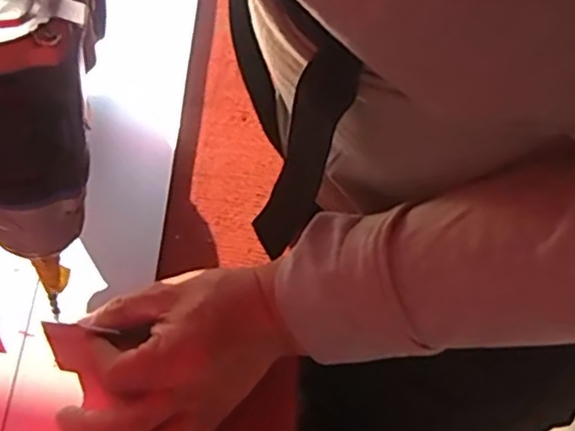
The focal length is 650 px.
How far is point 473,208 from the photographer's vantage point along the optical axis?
323mm

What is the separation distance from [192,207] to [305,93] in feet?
0.586

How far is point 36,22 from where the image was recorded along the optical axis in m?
0.248

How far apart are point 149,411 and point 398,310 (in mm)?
143

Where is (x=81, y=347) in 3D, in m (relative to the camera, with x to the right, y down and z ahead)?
(-0.126, 0.081, 0.379)

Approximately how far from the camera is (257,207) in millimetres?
494

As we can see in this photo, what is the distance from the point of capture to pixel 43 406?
364 mm

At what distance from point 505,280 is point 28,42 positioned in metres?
0.222

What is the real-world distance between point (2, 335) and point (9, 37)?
8.34 inches

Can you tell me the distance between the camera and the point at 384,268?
34.2 centimetres

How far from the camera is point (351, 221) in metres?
0.380

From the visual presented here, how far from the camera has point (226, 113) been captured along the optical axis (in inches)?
21.18

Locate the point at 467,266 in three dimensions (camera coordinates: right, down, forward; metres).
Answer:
(0.077, 0.024, 0.315)

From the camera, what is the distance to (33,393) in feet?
1.204

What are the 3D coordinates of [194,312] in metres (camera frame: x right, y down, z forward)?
(-0.054, 0.055, 0.366)

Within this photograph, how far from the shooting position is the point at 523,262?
30.0cm
